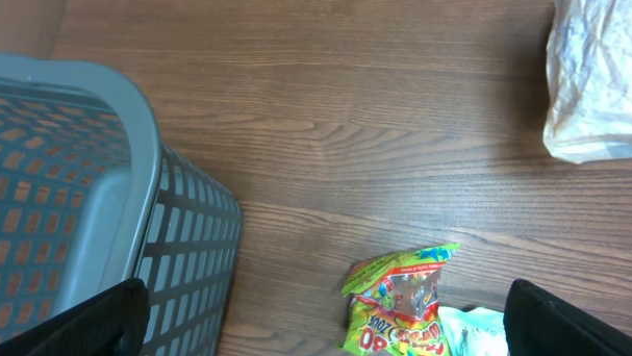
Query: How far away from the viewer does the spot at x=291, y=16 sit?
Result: 52.0 cm from the camera.
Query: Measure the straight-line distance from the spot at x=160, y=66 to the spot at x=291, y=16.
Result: Roughly 22.3 cm.
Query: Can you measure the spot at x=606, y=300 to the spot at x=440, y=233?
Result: 19.7 cm or so.
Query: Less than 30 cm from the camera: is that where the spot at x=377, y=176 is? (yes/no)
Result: no
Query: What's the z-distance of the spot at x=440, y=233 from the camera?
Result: Its depth is about 42.6 cm.
